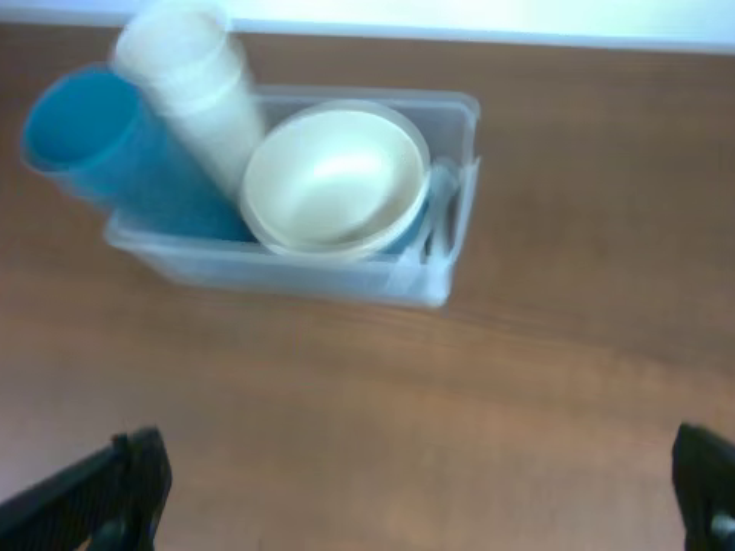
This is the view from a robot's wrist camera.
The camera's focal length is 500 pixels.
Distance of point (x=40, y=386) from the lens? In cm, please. 51.1
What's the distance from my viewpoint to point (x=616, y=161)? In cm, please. 52.5
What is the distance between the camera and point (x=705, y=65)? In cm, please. 57.0
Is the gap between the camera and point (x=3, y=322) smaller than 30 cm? no
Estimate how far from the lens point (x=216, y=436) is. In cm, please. 45.6
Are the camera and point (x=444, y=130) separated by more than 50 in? no
